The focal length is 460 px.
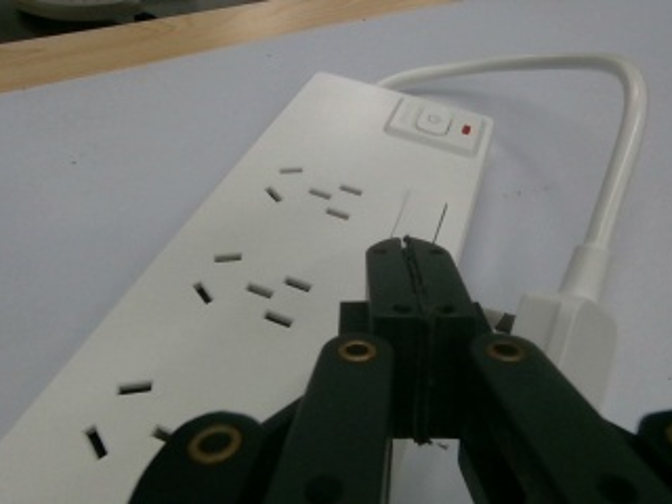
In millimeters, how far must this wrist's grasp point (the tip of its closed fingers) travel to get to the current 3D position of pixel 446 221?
50

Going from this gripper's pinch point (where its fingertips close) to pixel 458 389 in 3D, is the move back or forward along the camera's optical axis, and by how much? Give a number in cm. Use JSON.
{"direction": "back", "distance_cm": 3.4}

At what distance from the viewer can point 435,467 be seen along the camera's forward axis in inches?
4.67

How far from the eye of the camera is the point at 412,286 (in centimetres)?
9.0

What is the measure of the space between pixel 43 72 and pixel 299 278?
24.7cm

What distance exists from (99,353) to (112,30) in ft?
0.93

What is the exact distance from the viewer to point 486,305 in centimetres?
16.3

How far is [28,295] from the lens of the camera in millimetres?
159

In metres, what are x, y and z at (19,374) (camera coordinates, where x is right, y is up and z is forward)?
(-0.095, -0.037, 0.141)

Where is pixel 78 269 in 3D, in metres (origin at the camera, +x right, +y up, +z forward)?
(-0.091, -0.006, 0.166)

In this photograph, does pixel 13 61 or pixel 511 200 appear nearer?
pixel 511 200

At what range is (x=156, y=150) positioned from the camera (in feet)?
0.69

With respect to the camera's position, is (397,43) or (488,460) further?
(397,43)

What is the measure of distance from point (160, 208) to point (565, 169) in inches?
7.28

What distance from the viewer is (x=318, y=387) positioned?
65 millimetres

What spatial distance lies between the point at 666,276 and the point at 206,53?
0.842ft

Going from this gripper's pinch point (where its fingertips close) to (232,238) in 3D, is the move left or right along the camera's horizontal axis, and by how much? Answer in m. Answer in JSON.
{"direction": "left", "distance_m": 0.047}

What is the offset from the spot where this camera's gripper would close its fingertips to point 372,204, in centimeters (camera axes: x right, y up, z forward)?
(-0.2, 2.4, 4.4)

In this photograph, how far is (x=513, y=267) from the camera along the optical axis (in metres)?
0.17

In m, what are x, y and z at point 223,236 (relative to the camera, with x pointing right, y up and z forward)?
(-0.035, 0.005, 0.145)

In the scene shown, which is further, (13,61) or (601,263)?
(13,61)

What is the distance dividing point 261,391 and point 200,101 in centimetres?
17.1

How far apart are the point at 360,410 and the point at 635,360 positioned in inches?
5.36

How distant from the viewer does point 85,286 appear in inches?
6.36

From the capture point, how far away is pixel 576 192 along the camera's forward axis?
0.670 ft

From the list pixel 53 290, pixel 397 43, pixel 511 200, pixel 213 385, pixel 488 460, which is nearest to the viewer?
pixel 488 460

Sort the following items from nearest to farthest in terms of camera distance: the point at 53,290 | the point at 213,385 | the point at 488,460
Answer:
the point at 488,460 → the point at 213,385 → the point at 53,290
